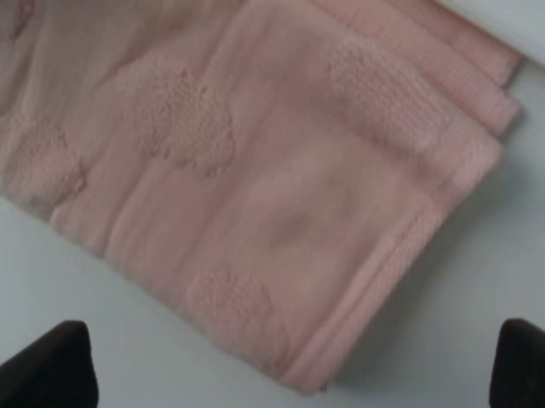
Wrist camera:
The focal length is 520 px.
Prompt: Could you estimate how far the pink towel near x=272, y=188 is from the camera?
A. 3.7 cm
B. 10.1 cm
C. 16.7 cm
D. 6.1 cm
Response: C. 16.7 cm

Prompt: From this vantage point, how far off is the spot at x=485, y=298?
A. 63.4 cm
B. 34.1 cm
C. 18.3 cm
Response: C. 18.3 cm

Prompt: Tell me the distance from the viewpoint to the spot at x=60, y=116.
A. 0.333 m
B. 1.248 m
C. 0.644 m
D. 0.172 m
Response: D. 0.172 m

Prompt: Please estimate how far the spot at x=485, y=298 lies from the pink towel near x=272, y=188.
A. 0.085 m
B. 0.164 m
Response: A. 0.085 m

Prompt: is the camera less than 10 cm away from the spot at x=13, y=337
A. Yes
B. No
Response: B. No

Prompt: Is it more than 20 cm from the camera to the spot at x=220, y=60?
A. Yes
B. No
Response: B. No

